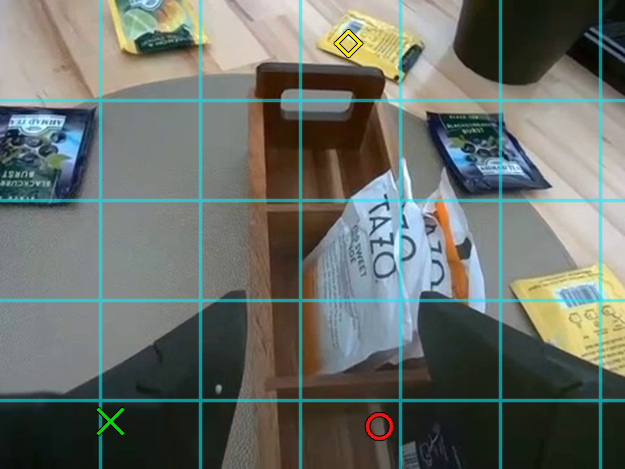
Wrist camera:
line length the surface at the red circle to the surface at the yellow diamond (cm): 28.9
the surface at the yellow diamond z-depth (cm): 34.6
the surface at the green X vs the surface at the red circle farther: surface at the red circle
